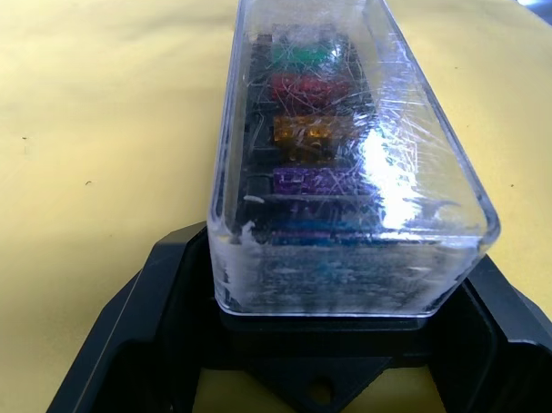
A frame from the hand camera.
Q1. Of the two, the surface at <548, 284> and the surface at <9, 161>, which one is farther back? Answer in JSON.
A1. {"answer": "surface at <9, 161>"}

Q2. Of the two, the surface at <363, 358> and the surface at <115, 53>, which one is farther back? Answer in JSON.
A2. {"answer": "surface at <115, 53>"}

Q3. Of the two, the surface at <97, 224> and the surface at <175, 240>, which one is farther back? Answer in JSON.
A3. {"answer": "surface at <97, 224>"}

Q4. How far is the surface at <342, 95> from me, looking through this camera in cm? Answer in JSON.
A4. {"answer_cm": 7.8}

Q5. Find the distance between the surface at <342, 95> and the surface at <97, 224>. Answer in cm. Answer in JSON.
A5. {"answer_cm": 7.9}

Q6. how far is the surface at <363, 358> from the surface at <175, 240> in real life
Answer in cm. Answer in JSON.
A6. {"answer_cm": 4.5}

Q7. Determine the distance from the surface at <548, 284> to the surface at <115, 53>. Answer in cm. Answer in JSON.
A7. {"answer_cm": 20.4}

